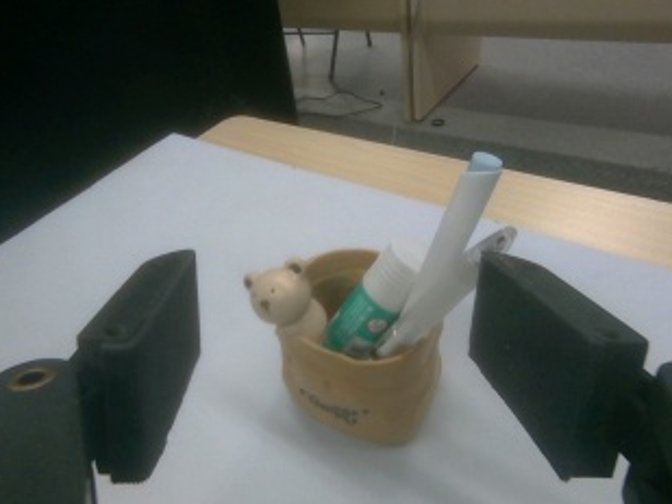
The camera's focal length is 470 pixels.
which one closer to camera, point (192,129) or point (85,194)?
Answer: point (85,194)
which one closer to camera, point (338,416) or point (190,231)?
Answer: point (338,416)
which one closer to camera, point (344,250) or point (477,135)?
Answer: point (344,250)
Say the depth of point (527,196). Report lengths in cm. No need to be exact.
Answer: around 42 cm
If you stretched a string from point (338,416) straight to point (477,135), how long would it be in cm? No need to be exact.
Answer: around 168 cm
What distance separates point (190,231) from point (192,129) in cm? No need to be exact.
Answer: around 112 cm
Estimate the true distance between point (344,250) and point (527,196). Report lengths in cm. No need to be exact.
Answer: around 24 cm
